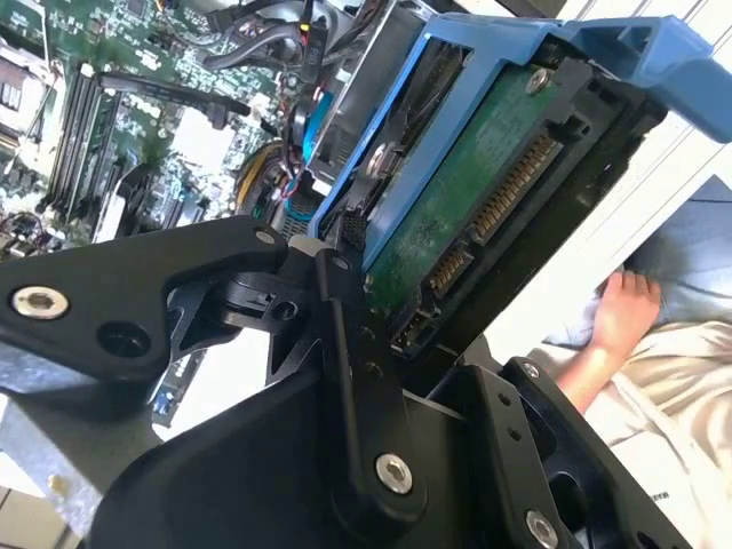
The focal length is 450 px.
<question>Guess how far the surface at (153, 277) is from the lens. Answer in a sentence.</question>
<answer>From where the picture was taken, the surface at (153, 277) is about 7.7 cm away.</answer>
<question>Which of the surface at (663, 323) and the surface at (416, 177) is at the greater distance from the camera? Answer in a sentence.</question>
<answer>Measured from the camera, the farther of the surface at (663, 323) and the surface at (416, 177) is the surface at (663, 323).</answer>
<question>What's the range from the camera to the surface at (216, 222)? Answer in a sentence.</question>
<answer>The surface at (216, 222) has a depth from the camera of 10.3 cm.</answer>
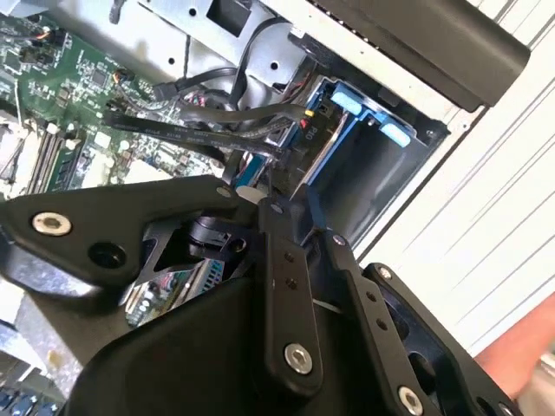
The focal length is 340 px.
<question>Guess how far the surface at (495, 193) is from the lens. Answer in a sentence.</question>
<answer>From where the picture was taken, the surface at (495, 193) is about 34.7 cm away.</answer>
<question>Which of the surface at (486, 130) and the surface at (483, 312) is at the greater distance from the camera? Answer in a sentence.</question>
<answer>Measured from the camera, the farther of the surface at (486, 130) and the surface at (483, 312) is the surface at (483, 312).</answer>
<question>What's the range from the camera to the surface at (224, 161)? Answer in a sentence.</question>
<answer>The surface at (224, 161) has a depth from the camera of 33.1 cm.</answer>
